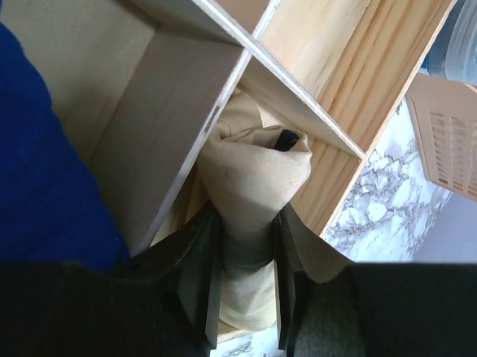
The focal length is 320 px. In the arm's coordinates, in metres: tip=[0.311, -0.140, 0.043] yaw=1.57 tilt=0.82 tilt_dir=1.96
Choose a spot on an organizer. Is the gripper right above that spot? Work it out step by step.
Organizer: at (464, 121)
Going straight down, the gripper lands at: (215, 183)
Error right in the picture ≈ 0.237 m
Error up in the picture ≈ -0.028 m, ignoring height (the point only appears above the landing spot because of the viewpoint)
Picture right, in the arm's axes = (cos(yaw), sin(yaw)) = (cos(1.57), sin(1.57)) = (0.001, 1.000)
Picture up, in the arm's axes = (-sin(yaw), cos(yaw)) = (-1.000, 0.001)
Move = error right × picture right + error up × picture up = 0.237 × (0.001, 1.000) + (-0.028) × (-1.000, 0.001) = (0.028, 0.237) m
Goal = tip + move = (0.311, -0.140) + (0.028, 0.237) = (0.339, 0.097) m
Length of the move = √(0.028² + 0.237²) = 0.239 m
Lined up (within 0.02 m)? 0.239 ≥ 0.02, so no
